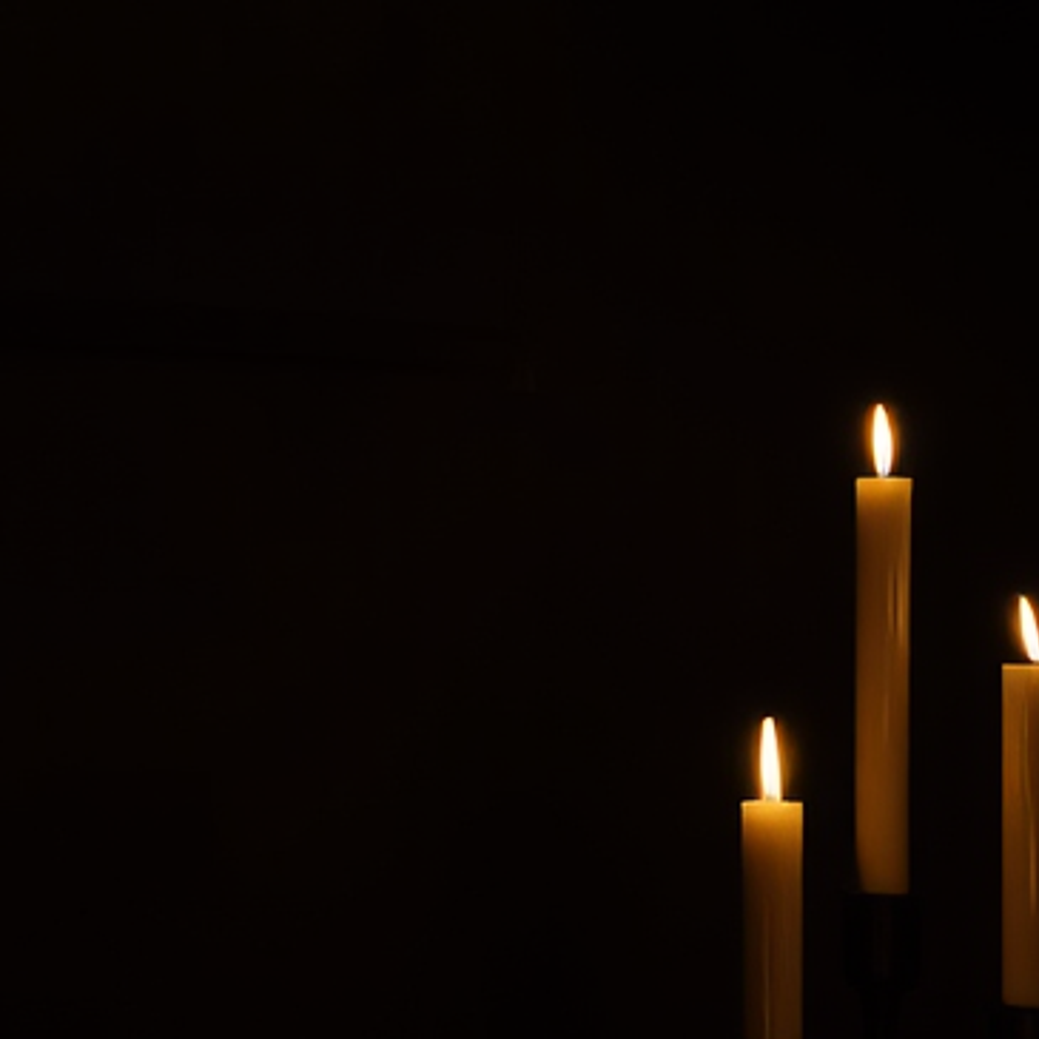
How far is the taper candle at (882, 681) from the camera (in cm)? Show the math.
Edge pixels: (885, 409), (882, 896)
Real span ≈ 28.2 cm
Span in the image = √((885 − 882)² + (896 − 409)²) = 487 px
Focal length ≈ 3030 px
Distance = focal length × real span / span in the image = 3030 × 28.2 / 487 = 175.5 cm
